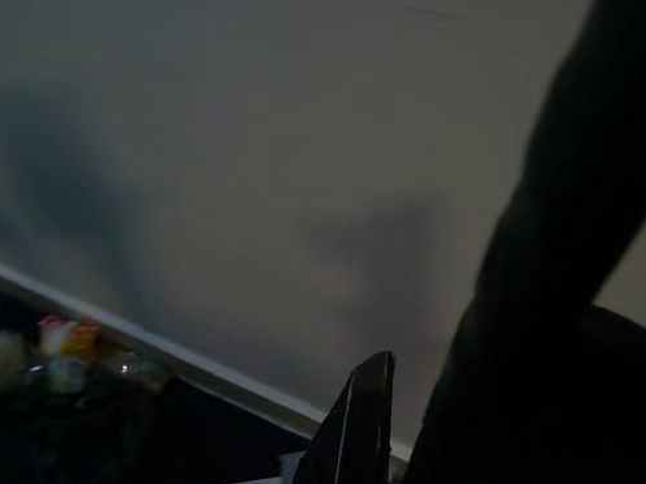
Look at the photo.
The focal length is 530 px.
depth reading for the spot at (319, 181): 35 centimeters
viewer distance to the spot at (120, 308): 71 centimeters
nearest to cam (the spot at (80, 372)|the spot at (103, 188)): The spot at (103, 188)
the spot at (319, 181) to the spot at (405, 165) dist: 7 centimeters
